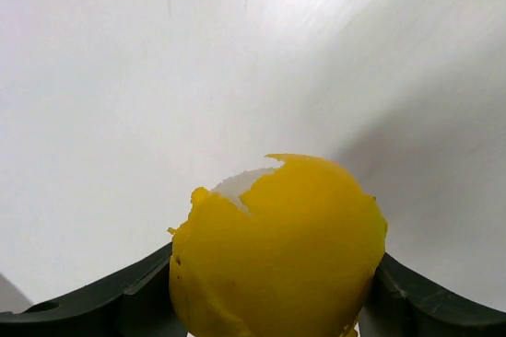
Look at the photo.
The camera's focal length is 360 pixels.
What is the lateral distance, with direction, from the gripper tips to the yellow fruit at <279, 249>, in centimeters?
0.3 cm right
